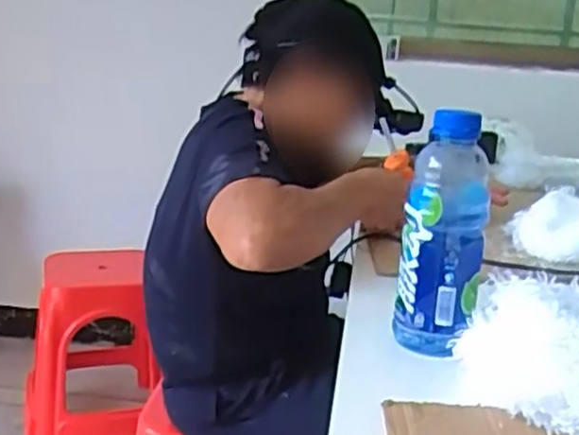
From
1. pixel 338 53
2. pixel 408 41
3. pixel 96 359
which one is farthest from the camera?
pixel 408 41

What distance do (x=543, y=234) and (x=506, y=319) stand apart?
442 millimetres

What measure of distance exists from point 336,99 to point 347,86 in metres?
0.027

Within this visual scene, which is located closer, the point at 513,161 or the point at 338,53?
the point at 338,53

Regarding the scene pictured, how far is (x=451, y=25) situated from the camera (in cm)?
271.2

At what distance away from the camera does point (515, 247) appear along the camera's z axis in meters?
1.031

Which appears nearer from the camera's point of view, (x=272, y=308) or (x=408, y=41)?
(x=272, y=308)

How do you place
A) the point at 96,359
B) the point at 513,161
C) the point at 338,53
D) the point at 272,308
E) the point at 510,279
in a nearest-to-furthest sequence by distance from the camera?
the point at 510,279
the point at 272,308
the point at 338,53
the point at 513,161
the point at 96,359

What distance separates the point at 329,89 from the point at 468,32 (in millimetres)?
1761

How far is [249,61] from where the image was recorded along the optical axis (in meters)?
1.148

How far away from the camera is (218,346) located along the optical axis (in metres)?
1.036

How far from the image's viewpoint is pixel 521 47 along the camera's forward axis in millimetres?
2603

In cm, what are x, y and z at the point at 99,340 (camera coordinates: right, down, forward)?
(-68.0, 44.1, 262.8)

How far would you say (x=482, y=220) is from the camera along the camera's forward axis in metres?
0.640

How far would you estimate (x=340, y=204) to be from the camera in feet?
2.987

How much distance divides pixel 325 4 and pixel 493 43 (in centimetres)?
177.9

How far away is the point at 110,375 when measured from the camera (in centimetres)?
237.2

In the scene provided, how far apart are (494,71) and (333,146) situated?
1.329 metres

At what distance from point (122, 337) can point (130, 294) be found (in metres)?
0.912

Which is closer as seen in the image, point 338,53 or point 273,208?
point 273,208

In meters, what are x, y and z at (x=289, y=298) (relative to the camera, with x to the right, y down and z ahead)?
(0.000, 0.110, 0.995)

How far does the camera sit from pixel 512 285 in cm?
60.7

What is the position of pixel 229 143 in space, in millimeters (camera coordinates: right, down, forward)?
(-76, -95, 942)
